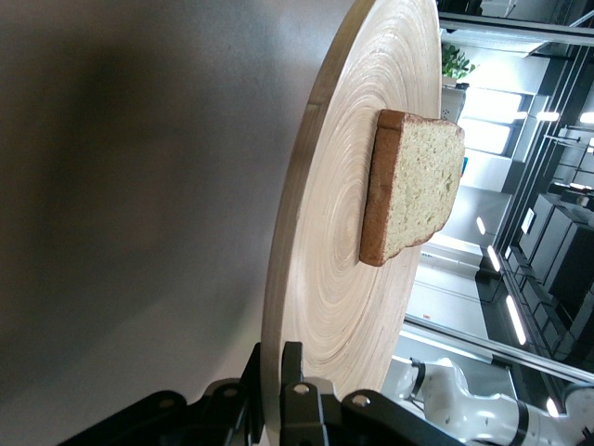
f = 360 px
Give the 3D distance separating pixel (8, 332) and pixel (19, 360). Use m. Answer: 0.015 m
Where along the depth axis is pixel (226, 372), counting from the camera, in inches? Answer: 14.4 in
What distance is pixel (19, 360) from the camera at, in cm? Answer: 14.0 cm
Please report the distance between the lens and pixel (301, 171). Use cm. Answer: 12.0 cm
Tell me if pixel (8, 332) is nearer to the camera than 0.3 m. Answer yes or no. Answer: Yes
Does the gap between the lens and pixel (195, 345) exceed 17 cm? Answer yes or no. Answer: Yes
